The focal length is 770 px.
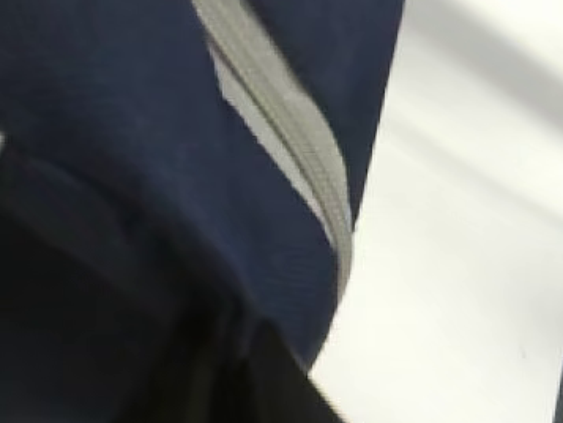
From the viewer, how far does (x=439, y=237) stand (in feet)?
1.27

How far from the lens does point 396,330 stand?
1.144ft

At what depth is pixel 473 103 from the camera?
0.45m

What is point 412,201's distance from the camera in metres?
0.39

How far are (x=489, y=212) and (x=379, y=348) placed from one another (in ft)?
0.38

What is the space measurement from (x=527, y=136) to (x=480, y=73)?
0.04m

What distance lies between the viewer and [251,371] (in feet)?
0.33

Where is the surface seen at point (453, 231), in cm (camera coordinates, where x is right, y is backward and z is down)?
(8.5, -39.4, 1.0)

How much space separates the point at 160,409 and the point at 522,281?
342 millimetres

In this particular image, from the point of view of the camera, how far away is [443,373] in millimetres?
351

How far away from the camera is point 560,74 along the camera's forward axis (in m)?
0.49

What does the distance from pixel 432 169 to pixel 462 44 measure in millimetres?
99

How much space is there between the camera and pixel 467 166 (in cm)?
42.2

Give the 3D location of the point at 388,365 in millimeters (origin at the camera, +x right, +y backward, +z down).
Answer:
(45, -337, 65)

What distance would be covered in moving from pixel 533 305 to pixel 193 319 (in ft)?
1.05

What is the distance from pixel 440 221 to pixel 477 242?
0.02 meters

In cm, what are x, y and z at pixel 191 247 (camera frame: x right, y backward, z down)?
(-1.3, -10.7, 0.5)

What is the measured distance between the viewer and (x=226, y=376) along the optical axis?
111 mm
